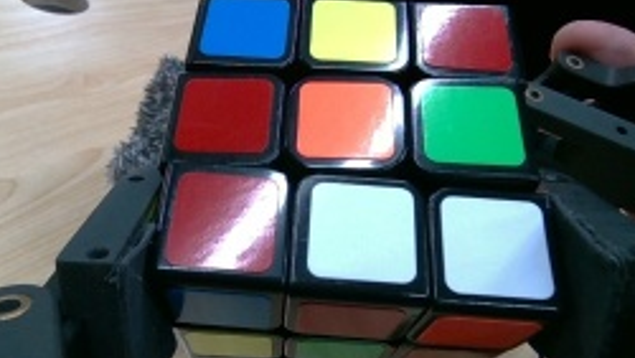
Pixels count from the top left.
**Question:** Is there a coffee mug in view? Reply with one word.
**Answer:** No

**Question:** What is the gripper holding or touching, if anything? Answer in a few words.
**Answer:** A colourful puzzle cube

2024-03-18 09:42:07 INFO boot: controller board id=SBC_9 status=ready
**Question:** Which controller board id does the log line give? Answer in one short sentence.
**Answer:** The controller board id is SBC_9.

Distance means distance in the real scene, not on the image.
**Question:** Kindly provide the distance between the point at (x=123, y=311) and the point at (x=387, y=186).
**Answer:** 43 millimeters

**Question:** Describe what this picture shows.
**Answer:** A scrambled puzzle cube with coloured stickers sits between the dark jaws of a gripper, above a light wood-grain surface.

